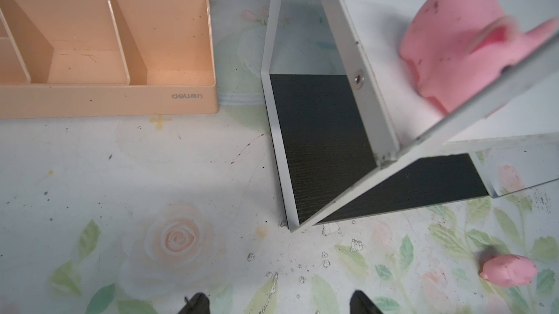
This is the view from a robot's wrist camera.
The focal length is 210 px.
Prompt: From the wrist camera's view, on which side of the gripper, left or right, could another object sit without sharing the pink pig near (x=462, y=41)'s side?
Response: left

Prompt: If the camera were rotated 180 degrees about its viewing axis, would the pink pig near (x=462, y=41) appear to the right of the gripper?
Response: no

